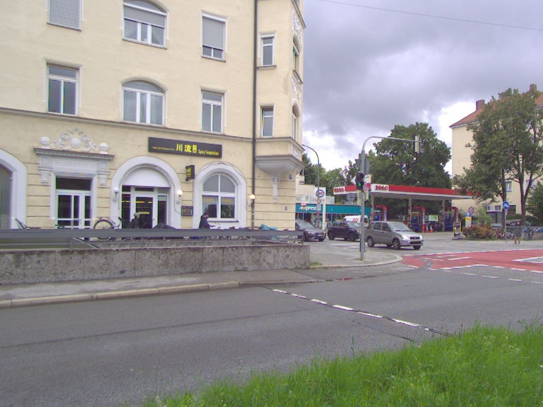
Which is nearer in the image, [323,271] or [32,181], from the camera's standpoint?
[323,271]

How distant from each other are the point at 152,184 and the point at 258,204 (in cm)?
534

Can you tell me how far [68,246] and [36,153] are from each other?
874cm

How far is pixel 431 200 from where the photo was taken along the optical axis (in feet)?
249

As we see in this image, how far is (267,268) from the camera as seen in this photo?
11.7 meters

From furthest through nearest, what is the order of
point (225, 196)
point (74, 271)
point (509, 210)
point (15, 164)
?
point (509, 210), point (225, 196), point (15, 164), point (74, 271)

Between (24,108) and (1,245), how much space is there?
910 centimetres

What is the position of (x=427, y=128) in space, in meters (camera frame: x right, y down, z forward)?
(27.61, -12.84, 73.80)

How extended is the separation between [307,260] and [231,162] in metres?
9.01

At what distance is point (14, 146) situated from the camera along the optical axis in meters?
16.4

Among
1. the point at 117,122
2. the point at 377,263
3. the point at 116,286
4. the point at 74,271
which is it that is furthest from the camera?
the point at 117,122

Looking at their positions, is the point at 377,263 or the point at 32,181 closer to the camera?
the point at 377,263

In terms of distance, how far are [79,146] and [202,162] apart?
5.34 metres

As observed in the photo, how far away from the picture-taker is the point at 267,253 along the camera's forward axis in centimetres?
1224

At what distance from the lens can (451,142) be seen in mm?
67703

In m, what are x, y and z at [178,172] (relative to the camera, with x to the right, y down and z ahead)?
(-4.32, -1.36, 19.56)

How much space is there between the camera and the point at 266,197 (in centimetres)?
2180

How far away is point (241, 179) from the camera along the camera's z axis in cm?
2108

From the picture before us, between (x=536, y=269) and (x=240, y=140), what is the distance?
13.8 m

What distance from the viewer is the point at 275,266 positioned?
12.2m

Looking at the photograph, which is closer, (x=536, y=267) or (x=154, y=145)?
(x=536, y=267)

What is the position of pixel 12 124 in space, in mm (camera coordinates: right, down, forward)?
(-9965, -2924, 16366)

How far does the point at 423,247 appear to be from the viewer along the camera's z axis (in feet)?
72.3
